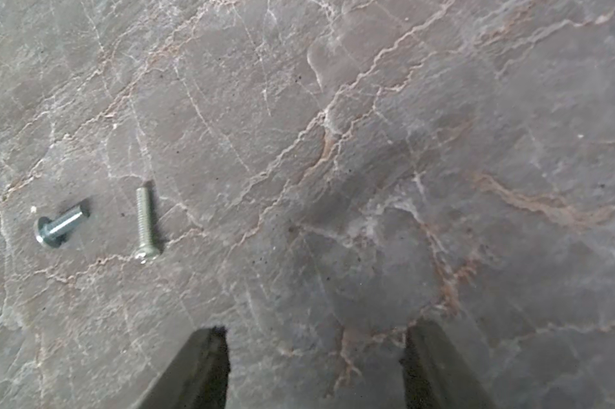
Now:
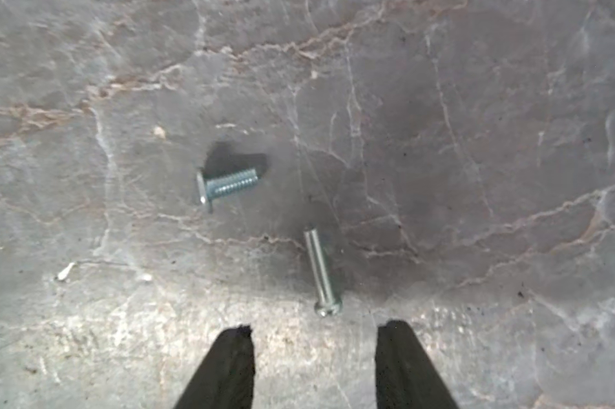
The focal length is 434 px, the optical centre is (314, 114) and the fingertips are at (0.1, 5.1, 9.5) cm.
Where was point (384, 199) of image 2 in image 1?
[171, 193]
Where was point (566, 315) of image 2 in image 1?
[337, 234]
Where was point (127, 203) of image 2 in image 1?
[16, 271]
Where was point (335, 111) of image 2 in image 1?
[130, 143]
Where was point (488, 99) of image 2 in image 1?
[222, 85]
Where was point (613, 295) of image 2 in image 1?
[370, 196]
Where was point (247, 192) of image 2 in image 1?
[83, 228]
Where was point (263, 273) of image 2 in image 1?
[100, 293]
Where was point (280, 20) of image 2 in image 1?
[92, 103]
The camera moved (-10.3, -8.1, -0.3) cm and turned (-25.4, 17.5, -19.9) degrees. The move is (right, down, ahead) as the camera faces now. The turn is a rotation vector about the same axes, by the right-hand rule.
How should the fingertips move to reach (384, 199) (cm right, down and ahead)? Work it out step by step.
Same point in image 1: (171, 193)
Lens distortion: small
Without the rotation = (171, 193) rotated by (25.4, -17.5, 19.9) degrees = (4, -99)
Disparity in x = 4 - 384 = -380 px
Pixels from centre = 4 - 314 = -310 px
Depth = (focal length × move right - pixels from centre × move ahead) / disparity = (434 × (-10.3) - (-310) × (-0.3)) / (-380) = (-4470.2 - 93) / (-380) = -4563.2 / (-380) = 12.0 cm
Right of the camera ≈ 1.9 cm
Down from the camera ≈ 2.2 cm
From the fingertips = (right, down, depth) - fingertips = (1.9, 2.2, 12.0) - (0.1, 5.1, 9.5) = (1.8, -2.9, 2.5) cm
Between the fingers? no
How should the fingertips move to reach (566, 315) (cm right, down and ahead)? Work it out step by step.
Same point in image 1: (337, 234)
Lens distortion: small
Without the rotation = (337, 234) rotated by (25.4, -17.5, 19.9) degrees = (194, 18)
Disparity in x = 194 - 566 = -372 px
Pixels from centre = 194 - 314 = -120 px
Depth = (focal length × move right - pixels from centre × move ahead) / disparity = (434 × (-10.3) - (-120) × (-0.3)) / (-372) = (-4470.2 - 36) / (-372) = -4506.2 / (-372) = 12.1 cm
Right of the camera ≈ 7.1 cm
Down from the camera ≈ 5.3 cm
From the fingertips = (right, down, depth) - fingertips = (7.1, 5.3, 12.1) - (0.1, 5.1, 9.5) = (7.0, 0.2, 2.6) cm
Between the fingers? no
